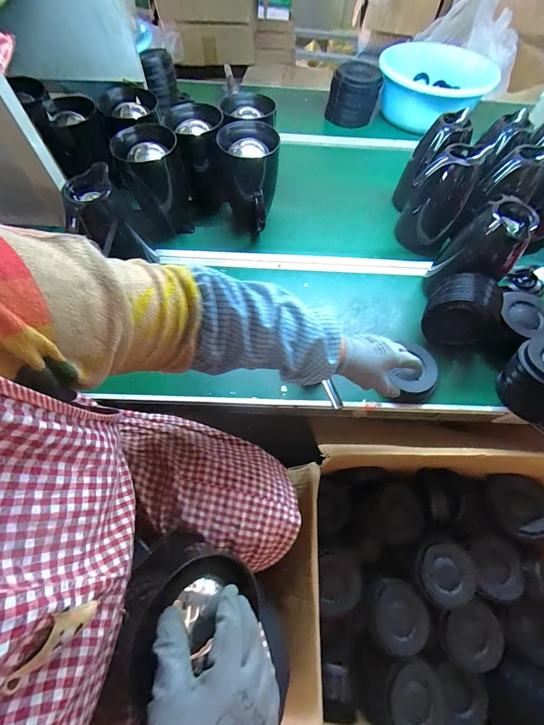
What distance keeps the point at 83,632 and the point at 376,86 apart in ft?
4.637

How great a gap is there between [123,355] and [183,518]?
228 mm

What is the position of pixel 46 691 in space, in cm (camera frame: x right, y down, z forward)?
(-13.9, 20.3, 18.1)

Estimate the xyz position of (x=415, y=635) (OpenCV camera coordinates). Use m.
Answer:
(0.279, 0.531, 0.569)

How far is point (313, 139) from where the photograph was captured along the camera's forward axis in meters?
0.963

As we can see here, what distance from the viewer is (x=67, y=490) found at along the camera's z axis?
21.5cm

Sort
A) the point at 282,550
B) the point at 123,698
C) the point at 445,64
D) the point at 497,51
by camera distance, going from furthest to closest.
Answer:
the point at 497,51 > the point at 445,64 > the point at 282,550 > the point at 123,698

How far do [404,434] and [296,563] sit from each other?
1.342 feet

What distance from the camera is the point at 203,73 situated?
124.4 centimetres

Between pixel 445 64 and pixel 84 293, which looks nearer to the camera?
pixel 84 293

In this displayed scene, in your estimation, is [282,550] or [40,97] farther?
[40,97]

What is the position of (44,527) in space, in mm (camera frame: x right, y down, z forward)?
(-153, 111, 197)

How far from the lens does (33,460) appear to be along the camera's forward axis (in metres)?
0.196

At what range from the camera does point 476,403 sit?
556mm

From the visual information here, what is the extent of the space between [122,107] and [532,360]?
38.92 inches

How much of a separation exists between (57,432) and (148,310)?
4.59 inches

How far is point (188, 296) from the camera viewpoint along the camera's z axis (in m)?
0.293

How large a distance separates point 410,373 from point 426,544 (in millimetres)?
377

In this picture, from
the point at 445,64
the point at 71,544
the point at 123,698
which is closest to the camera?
the point at 71,544

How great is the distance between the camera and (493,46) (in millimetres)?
1392

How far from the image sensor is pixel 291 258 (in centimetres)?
70.3

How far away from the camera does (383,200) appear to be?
33.68 inches

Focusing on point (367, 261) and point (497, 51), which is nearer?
point (367, 261)
